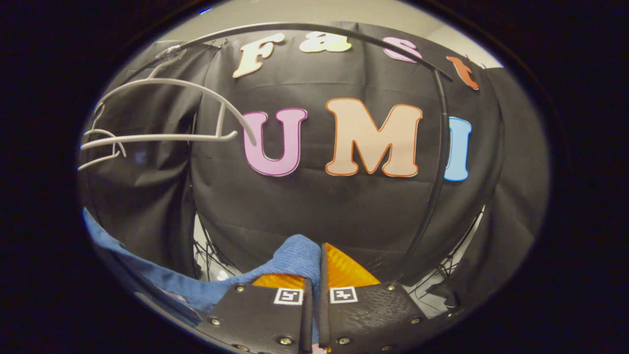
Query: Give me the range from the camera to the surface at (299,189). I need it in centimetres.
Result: Approximately 57.3 cm.
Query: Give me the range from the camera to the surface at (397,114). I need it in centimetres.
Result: Approximately 44.0 cm.
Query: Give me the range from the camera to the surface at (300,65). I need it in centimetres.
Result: Approximately 47.1 cm.
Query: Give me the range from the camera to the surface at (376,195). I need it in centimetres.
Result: Approximately 53.8 cm.
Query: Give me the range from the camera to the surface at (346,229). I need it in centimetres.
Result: Approximately 57.3 cm.
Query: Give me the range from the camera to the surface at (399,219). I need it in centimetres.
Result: Approximately 54.0 cm.
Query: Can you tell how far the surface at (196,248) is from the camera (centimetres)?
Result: Approximately 63.8 cm.
